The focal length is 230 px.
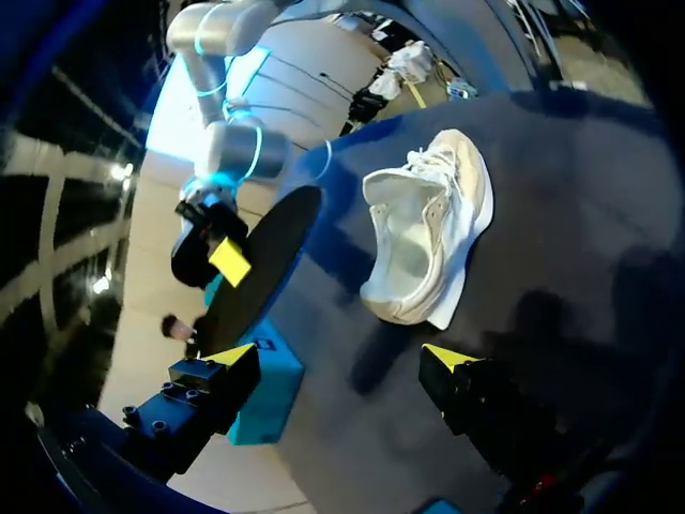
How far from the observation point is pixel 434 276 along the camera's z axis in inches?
8.64

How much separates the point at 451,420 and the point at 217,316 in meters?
0.182

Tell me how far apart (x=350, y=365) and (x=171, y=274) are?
2.486 meters

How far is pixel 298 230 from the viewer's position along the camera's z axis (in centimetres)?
15.5

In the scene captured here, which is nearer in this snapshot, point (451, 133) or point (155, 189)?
point (451, 133)

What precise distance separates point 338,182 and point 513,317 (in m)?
0.518

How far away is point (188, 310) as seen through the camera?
2.234 metres

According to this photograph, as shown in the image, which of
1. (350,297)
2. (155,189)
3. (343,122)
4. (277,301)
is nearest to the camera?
(350,297)

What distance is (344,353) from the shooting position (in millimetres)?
403

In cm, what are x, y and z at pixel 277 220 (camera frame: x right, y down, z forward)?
(-5.3, -3.6, 18.5)

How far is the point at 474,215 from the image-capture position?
0.240 m

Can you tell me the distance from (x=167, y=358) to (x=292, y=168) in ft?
7.724

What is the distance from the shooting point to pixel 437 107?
0.360 m

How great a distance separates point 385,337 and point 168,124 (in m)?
1.912

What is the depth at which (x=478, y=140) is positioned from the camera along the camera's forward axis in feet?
0.912

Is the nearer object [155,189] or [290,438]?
[290,438]

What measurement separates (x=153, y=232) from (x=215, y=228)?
234.5 cm

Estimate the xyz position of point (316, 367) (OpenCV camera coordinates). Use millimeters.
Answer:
(-53, 230, 454)

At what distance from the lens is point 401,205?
0.921 ft

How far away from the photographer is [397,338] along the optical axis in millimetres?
323

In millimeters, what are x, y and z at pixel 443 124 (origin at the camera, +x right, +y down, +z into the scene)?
(197, -262, 341)

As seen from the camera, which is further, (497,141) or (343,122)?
(343,122)

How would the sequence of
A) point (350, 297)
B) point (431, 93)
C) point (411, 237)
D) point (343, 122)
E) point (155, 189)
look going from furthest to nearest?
point (343, 122) > point (155, 189) > point (431, 93) > point (350, 297) > point (411, 237)
